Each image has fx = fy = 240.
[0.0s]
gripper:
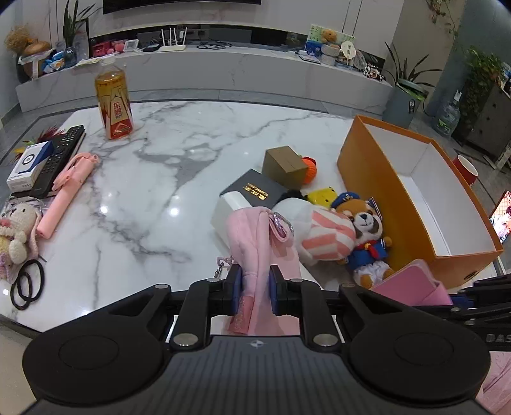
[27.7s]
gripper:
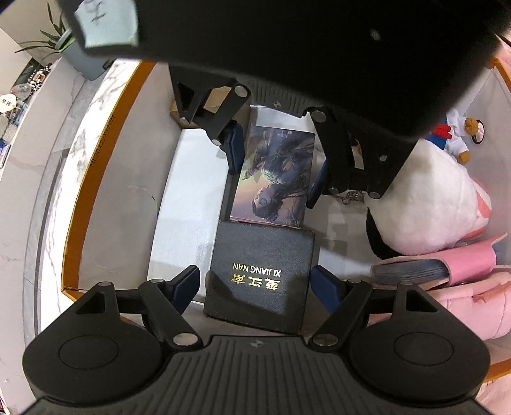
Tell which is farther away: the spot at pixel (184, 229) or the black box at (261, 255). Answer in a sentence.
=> My answer is the spot at pixel (184, 229).
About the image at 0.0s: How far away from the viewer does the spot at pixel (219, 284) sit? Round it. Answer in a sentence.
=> I'd say 10 centimetres.
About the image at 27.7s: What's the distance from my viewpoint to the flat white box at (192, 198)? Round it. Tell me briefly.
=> Close to 18 centimetres.
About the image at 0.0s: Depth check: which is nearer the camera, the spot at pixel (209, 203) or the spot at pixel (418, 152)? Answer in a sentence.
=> Pretty sure it's the spot at pixel (209, 203).
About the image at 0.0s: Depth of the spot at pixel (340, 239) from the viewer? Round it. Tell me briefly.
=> Somewhere near 23 centimetres.
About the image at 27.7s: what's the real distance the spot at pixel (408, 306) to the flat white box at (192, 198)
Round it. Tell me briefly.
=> approx 17 centimetres
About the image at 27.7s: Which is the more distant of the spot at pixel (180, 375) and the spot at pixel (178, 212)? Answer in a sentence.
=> The spot at pixel (178, 212) is farther.
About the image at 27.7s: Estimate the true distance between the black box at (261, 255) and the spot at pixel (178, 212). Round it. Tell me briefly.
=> approx 9 centimetres
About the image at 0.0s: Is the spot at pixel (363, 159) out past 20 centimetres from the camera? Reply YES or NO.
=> YES
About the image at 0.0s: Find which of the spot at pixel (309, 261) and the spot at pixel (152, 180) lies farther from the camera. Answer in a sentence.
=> That would be the spot at pixel (152, 180).
